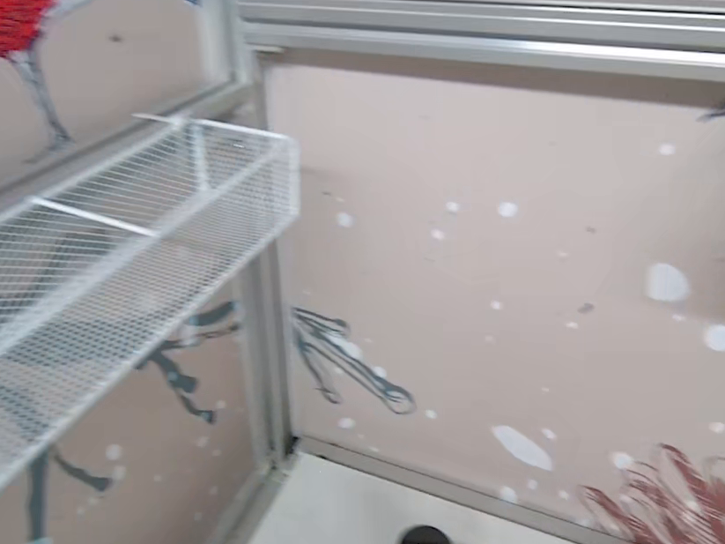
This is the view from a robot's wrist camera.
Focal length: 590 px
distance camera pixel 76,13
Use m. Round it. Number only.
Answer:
0.35
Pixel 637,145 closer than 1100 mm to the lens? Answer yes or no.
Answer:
yes
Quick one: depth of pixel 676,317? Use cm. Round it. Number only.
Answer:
49
